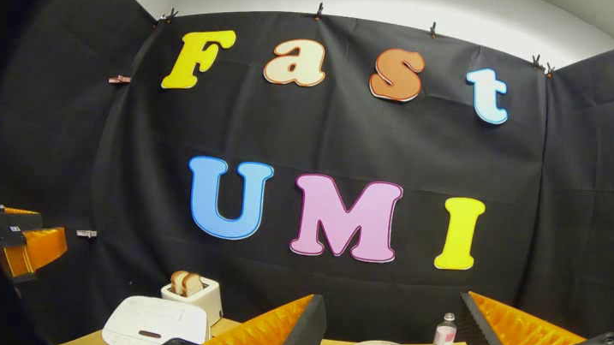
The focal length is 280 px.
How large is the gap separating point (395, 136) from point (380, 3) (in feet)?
2.965

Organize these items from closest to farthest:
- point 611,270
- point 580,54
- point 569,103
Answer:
point 611,270, point 569,103, point 580,54

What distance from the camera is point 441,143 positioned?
91.9 cm

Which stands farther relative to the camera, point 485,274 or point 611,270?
point 485,274

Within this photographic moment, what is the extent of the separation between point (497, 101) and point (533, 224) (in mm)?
635

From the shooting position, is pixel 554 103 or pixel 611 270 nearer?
pixel 611 270

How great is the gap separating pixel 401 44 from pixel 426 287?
113.1 cm

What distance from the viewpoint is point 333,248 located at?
0.896m

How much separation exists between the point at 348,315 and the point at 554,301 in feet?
2.564

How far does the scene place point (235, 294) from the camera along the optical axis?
0.916m

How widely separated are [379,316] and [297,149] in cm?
73.4

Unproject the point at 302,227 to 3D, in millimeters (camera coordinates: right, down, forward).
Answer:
(-20, 207, 917)

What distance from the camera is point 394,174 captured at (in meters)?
0.914

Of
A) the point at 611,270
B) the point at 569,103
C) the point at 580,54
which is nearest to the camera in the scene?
the point at 611,270

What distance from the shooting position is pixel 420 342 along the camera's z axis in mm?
791

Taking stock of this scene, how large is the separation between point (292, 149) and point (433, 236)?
0.607 metres

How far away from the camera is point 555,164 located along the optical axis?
0.785 meters

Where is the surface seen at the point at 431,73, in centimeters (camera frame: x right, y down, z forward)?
(48.9, -47.9, 99.2)

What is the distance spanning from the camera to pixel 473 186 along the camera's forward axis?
87.3 centimetres

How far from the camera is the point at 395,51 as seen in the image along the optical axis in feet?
3.353

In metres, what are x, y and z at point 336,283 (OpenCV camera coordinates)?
(0.079, 0.433, 0.878)

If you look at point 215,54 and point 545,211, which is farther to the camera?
point 215,54

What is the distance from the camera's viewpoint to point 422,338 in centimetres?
79.5
